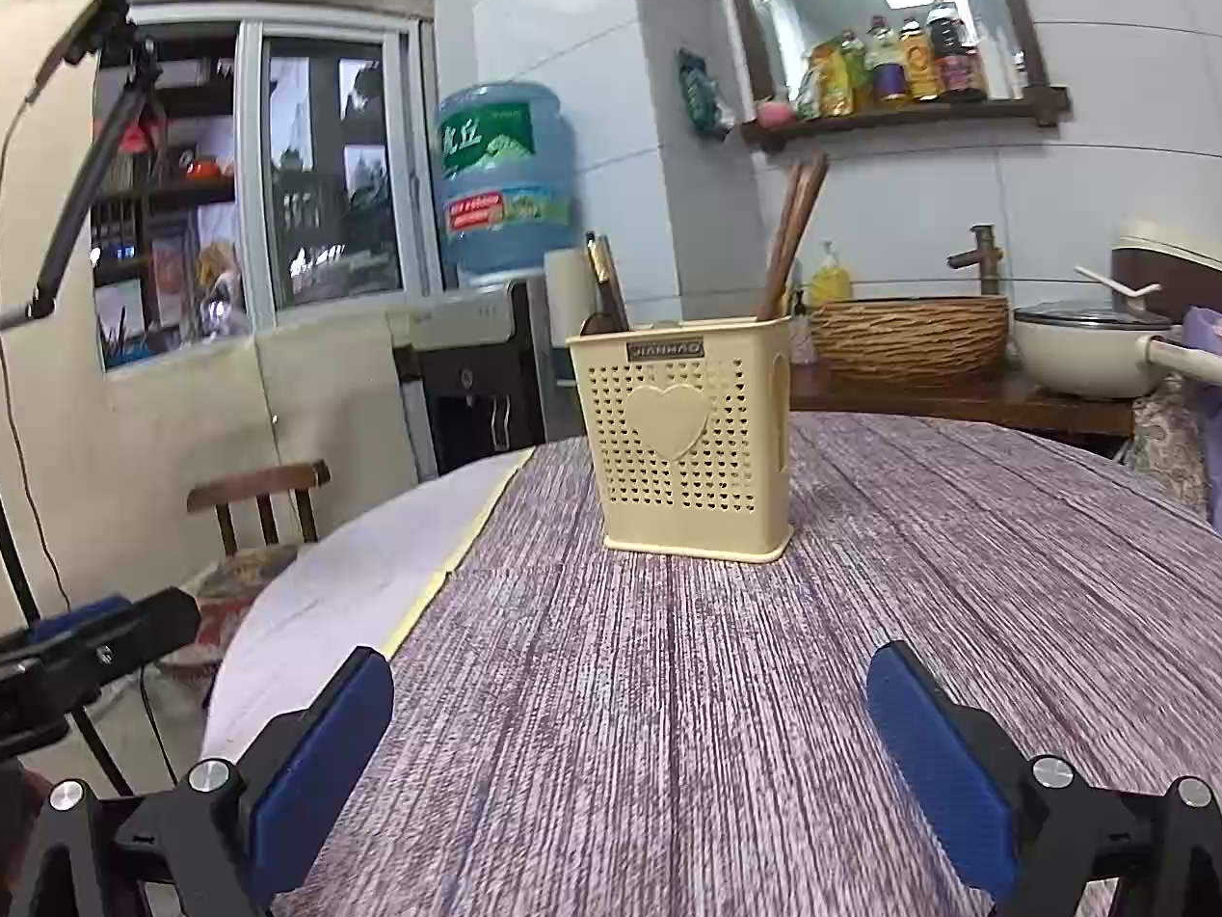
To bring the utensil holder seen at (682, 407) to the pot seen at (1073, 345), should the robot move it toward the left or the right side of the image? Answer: right
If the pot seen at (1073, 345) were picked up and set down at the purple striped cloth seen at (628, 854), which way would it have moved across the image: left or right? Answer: left
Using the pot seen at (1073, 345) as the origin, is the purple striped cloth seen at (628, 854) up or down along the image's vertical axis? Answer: down
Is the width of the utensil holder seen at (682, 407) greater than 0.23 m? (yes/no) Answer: No.
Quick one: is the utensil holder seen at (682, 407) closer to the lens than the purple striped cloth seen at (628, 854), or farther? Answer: farther
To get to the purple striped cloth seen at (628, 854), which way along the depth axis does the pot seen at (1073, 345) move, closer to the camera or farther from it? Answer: closer
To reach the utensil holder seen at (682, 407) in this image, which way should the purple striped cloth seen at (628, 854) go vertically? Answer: up
